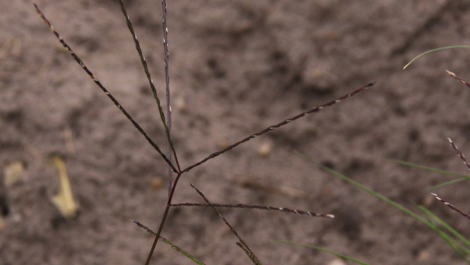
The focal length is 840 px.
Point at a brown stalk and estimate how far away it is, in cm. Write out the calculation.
Location: (280, 125)
Edge pixels: (181, 171), (374, 82)
Size in pixels = sqrt((374 - 181)^2 + (171 - 82)^2) = 213 px
Physical size: about 7.5 cm
Distance from the camera = focal length * physical size / size in pixels = 840 * 7.5 / 213 = 29.6 cm
